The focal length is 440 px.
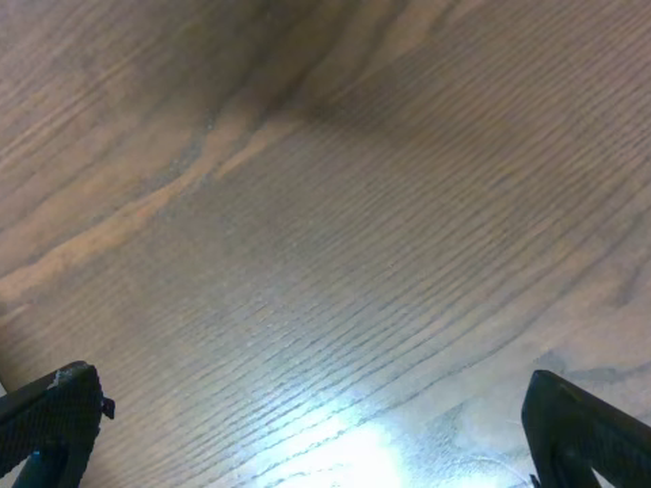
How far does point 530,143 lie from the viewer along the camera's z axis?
0.785 ft

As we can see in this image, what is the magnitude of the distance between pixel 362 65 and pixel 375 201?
0.074 metres

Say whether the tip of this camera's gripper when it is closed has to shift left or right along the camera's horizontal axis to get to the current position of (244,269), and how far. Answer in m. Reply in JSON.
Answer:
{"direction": "left", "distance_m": 0.042}

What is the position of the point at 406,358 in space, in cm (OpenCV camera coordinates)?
(4.5, 6.4, 24.8)

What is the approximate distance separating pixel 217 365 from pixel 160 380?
3.6 centimetres

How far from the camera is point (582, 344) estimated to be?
24.4 centimetres

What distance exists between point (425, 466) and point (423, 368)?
5.7 cm

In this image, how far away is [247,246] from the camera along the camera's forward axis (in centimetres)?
24.8

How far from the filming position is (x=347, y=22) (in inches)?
9.44

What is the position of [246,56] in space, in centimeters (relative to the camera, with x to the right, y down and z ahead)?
(-4.4, -10.5, 24.3)

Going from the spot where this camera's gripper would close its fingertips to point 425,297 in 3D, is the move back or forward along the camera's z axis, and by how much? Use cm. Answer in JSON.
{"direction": "forward", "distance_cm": 15.1}

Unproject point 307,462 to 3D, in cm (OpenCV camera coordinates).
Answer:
(-1.1, 12.6, 25.3)

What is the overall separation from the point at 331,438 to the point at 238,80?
210 mm

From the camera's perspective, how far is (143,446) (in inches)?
10.11

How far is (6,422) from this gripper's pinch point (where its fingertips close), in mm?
55

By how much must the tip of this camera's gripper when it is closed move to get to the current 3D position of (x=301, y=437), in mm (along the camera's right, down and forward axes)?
(-9, 77, 158)

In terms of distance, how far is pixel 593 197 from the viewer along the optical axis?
23.9 cm

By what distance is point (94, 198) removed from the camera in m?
0.250

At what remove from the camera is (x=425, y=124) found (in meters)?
0.241

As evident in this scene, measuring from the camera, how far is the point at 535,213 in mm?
241

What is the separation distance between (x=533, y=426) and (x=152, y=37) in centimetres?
25.9

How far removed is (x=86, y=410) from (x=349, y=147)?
0.615 ft
